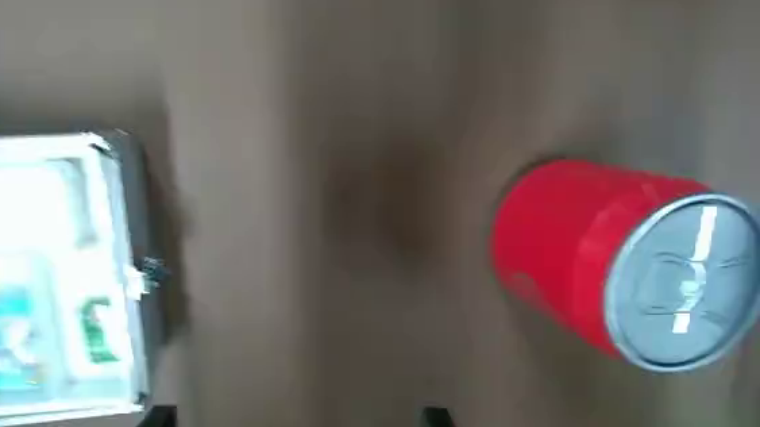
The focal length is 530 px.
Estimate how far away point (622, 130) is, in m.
0.626
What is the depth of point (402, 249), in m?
0.618
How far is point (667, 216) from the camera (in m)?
0.431
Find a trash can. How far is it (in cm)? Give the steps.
Location: (612, 276)
Edges: (611, 353), (642, 172)
Size in pixels = √((642 − 611)² + (353 − 172)²) = 184 px
True size ≈ 16.9 cm
Depth = focal length × true size / size in pixels = 530 × 16.9 / 184 = 48.7 cm
